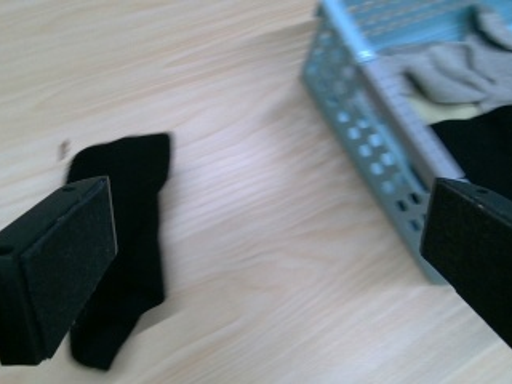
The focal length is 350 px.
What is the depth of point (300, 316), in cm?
22.2
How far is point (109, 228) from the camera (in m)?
0.09
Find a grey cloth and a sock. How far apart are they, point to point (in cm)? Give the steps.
Grey cloth: at (476, 69), depth: about 29.4 cm
Sock: at (132, 159), depth: about 23.8 cm
Offset across the image: about 28.6 cm
Depth offset = 29.4 - 23.8 = 5.6 cm
Distance = sqrt(offset across the image^2 + depth offset^2) = sqrt(28.6^2 + 5.6^2) = 29.1 cm
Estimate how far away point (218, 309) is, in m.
0.22
